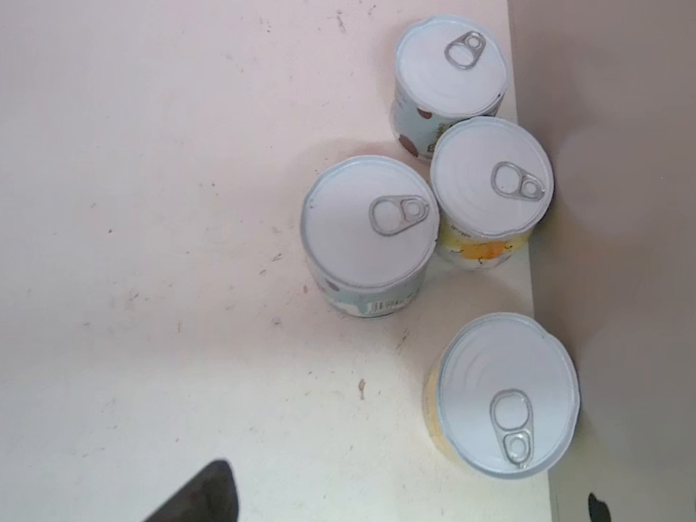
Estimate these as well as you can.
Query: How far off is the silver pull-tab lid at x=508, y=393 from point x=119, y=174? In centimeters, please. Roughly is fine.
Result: 27
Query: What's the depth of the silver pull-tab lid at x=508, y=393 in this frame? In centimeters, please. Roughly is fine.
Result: 23
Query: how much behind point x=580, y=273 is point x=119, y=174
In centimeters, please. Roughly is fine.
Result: 11
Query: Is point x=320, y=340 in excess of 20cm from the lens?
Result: Yes
